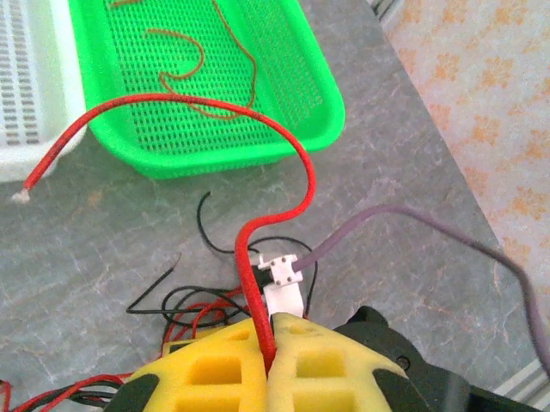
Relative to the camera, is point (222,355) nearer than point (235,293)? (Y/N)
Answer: Y.
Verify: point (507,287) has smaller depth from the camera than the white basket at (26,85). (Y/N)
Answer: N.
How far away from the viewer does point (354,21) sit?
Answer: I'd estimate 63.4 centimeters.
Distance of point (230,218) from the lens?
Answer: Maybe 39.2 centimeters.
